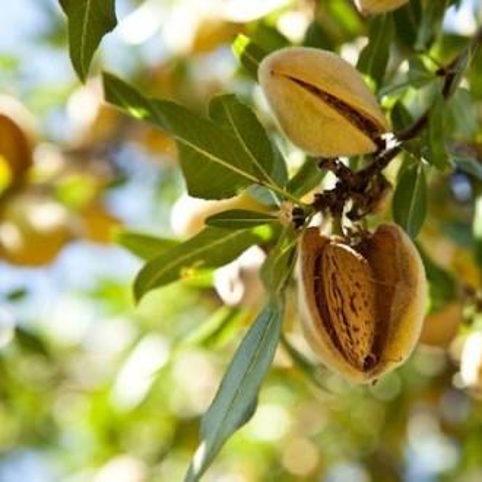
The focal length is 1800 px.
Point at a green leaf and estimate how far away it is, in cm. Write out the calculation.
Location: (196, 143)
Edges: (104, 78), (276, 189)
Size in the image = √((276 − 104)² + (189 − 78)²) = 205 px
Physical size ≈ 4.8 cm
Depth = focal length × physical size ÷ size in the image = 1800 × 4.8 ÷ 205 = 42.1 cm
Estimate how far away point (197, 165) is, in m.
0.421
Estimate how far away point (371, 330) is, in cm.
39.9
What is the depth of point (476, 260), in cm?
54.1
